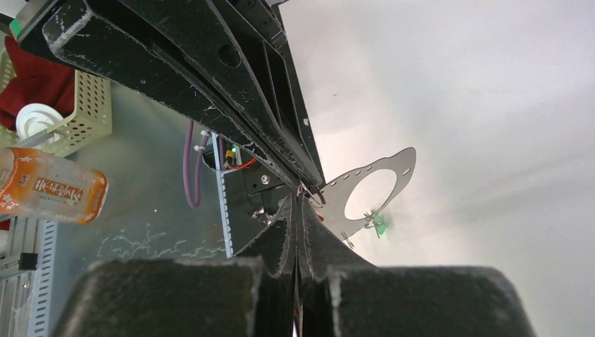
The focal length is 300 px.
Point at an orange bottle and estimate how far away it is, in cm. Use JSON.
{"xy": [52, 189], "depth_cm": 44.4}
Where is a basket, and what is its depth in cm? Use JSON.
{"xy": [85, 126], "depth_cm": 54.4}
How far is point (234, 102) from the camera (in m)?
0.127
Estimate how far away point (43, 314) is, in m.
0.497
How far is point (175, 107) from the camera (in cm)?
12.4
